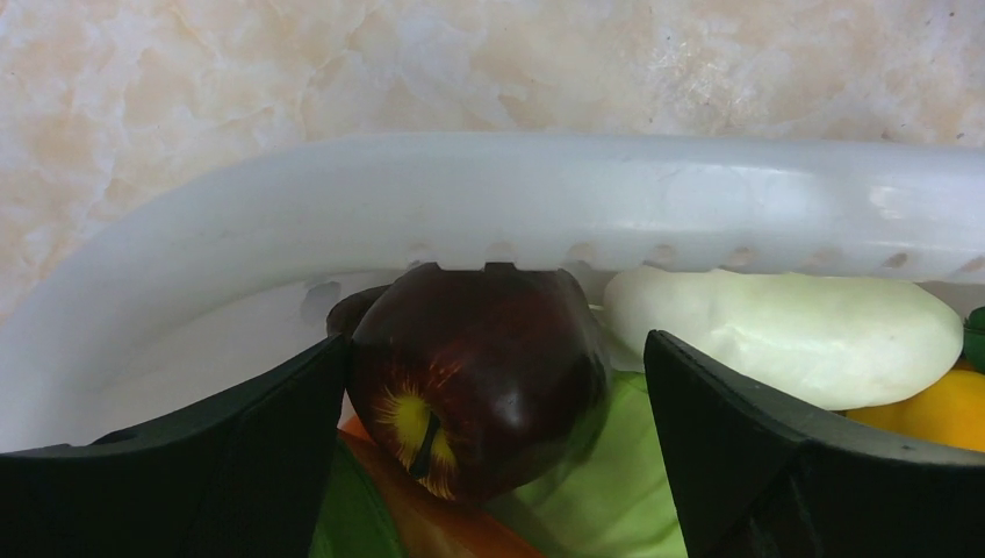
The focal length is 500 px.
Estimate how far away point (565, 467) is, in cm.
15.7
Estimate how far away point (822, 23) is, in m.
0.20
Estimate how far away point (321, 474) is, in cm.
12.1
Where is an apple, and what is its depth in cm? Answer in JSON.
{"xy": [480, 372], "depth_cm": 12.1}
